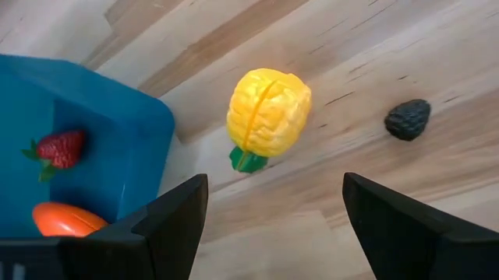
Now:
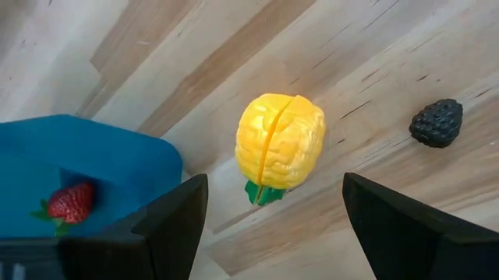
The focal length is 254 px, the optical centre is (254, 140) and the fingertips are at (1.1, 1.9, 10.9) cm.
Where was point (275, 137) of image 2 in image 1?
[265, 103]
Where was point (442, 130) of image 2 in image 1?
[410, 123]
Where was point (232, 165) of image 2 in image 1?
[222, 132]
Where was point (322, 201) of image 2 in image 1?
[299, 180]
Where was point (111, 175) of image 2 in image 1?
[105, 124]
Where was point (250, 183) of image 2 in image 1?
[236, 150]
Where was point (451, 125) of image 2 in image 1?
[419, 120]
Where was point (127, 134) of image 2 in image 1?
[127, 91]
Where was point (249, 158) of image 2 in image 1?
[239, 121]
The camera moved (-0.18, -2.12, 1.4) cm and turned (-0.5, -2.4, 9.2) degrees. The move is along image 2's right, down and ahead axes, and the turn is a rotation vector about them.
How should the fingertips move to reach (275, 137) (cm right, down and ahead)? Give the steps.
In image 1: (265, 103)
Lens distortion: small
Without the rotation = (265, 103) rotated by (0.5, 2.4, -9.2) degrees = (269, 99)
Shift in y = 99 − 137 = -38 px
Pixels from centre = 99 − 140 = -41 px
Depth = (focal length × move down − pixels from centre × move ahead) / shift = (254 × (-2.12) − (-41) × 1.4) / (-38) = (-538.48 − (-57.4)) / (-38) = -481.08 / (-38) = 12.7 cm
Right of the camera = (x − centre x) × depth / focal length = (275 − 254) × 12.7 / 254 = 1.1 cm
Down from the camera = (y − centre y) × depth / focal length = (137 − 140) × 12.7 / 254 = -0.1 cm
From the fingertips = (right, down, depth) − fingertips = (1.1, -0.1, 12.7) − (1.1, 1.9, 10.9) = (0.0, -2.0, 1.8) cm
Would closing now pinch that exact spot? no
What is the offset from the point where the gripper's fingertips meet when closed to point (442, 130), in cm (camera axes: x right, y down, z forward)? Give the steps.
In image 1: (410, 123)
Lens distortion: small
Without the rotation = (410, 123) rotated by (0.5, 2.4, -9.2) degrees = (420, 94)
Shift in y = 94 − 130 = -36 px
Pixels from centre = 94 − 140 = -46 px
Depth = (focal length × move down − pixels from centre × move ahead) / shift = (254 × (-2.12) − (-46) × 1.4) / (-36) = (-538.48 − (-64.4)) / (-36) = -474.08 / (-36) = 13.2 cm
Right of the camera = (x − centre x) × depth / focal length = (442 − 254) × 13.2 / 254 = 9.8 cm
Down from the camera = (y − centre y) × depth / focal length = (130 − 140) × 13.2 / 254 = -0.5 cm
From the fingertips = (right, down, depth) − fingertips = (9.8, -0.5, 13.2) − (1.1, 1.9, 10.9) = (8.7, -2.4, 2.3) cm
Would closing now pinch that exact spot? no
